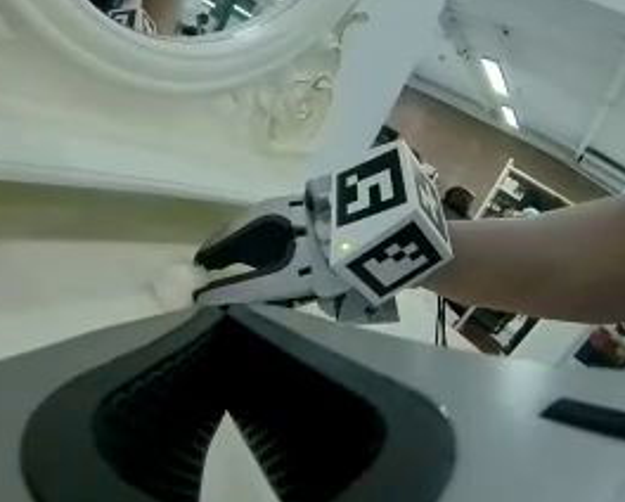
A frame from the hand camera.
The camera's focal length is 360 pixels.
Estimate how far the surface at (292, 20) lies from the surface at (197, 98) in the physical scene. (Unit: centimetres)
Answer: Looks like 16.4 centimetres.
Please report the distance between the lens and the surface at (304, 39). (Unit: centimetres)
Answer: Maybe 40.6 centimetres.
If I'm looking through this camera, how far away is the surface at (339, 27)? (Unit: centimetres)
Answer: Estimated at 43.8 centimetres.
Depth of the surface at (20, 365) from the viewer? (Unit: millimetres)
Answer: I'd estimate 67 millimetres.
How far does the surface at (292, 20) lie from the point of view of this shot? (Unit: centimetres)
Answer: It's roughly 38.7 centimetres from the lens.
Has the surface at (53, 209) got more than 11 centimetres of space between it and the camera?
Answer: Yes.
